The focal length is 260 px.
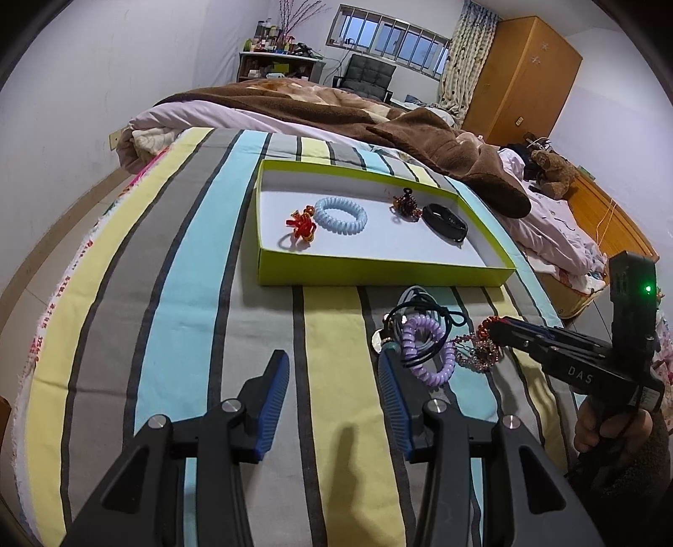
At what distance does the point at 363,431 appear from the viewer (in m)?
0.134

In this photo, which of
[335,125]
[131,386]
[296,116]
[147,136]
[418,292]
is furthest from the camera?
[335,125]

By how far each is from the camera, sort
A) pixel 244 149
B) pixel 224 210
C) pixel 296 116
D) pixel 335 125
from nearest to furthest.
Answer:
pixel 224 210 < pixel 244 149 < pixel 296 116 < pixel 335 125

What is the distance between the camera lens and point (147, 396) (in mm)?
110

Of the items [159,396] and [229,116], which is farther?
[229,116]

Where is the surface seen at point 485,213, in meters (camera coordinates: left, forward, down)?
(-0.282, 0.403, -0.140)

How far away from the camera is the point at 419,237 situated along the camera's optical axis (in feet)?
0.913

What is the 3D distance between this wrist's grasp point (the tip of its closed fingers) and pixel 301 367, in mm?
31

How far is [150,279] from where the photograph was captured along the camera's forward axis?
0.156 metres

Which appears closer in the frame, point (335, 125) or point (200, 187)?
point (200, 187)

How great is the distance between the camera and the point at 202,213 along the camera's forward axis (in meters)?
0.215

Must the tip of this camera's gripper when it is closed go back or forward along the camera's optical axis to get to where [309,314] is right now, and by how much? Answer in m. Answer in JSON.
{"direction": "forward", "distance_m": 0.048}

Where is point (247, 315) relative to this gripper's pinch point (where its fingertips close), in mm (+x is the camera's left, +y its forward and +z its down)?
(56, 34, -18)

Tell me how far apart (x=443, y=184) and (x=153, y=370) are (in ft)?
1.702

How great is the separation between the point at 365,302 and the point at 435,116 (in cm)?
86.5

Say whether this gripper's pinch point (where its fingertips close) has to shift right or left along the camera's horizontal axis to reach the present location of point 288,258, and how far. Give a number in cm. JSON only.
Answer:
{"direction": "left", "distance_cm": 2.8}

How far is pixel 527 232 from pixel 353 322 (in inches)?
30.85

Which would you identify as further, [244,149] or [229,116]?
[229,116]

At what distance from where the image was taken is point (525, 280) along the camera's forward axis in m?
0.301

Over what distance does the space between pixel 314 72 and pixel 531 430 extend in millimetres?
2743

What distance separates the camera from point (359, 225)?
247mm

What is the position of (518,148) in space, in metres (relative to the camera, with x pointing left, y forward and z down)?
(-1.251, 1.210, -0.950)

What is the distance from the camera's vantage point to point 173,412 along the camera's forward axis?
11.0cm

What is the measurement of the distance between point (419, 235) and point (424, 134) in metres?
0.625

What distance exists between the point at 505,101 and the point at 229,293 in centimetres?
230.2

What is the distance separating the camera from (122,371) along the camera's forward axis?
11.2 centimetres

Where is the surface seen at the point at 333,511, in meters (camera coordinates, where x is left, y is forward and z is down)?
(0.000, 0.099, 0.116)
